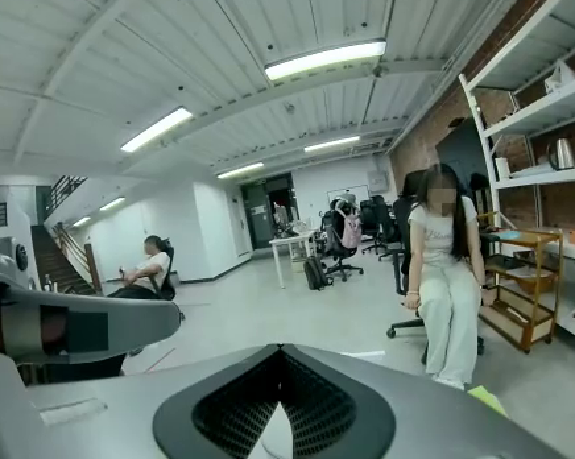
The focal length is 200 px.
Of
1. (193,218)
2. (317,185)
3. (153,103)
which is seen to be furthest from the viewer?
(317,185)

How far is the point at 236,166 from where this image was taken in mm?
4655

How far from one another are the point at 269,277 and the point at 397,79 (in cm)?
391.1

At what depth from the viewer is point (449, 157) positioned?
2047mm

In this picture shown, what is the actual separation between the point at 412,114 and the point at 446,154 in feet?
6.509

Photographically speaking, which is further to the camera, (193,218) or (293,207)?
(293,207)

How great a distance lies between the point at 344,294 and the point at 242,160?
3820 mm

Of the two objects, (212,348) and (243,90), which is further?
(243,90)

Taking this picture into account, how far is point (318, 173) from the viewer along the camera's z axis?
489.5cm

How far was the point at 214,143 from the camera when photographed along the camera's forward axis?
365.9 centimetres

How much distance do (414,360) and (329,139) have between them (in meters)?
4.241

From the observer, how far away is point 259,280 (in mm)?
3593

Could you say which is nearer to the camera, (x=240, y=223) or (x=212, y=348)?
(x=212, y=348)

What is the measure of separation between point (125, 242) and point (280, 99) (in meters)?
5.180

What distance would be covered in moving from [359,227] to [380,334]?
5.214 ft

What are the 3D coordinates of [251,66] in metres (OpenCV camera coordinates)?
(-0.404, -1.875, 1.967)

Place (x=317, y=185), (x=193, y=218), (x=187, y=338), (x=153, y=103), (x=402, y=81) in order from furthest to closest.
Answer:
(x=317, y=185), (x=193, y=218), (x=402, y=81), (x=153, y=103), (x=187, y=338)

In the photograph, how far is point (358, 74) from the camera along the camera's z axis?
214.9 centimetres

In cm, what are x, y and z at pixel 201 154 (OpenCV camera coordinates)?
(-183.7, -162.3, 402.1)

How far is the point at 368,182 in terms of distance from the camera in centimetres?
469.9

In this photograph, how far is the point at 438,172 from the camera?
0.914 m

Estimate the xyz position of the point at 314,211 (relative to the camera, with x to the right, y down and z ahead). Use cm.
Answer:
(67.2, -44.9, 497.0)

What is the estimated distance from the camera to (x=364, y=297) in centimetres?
203.7
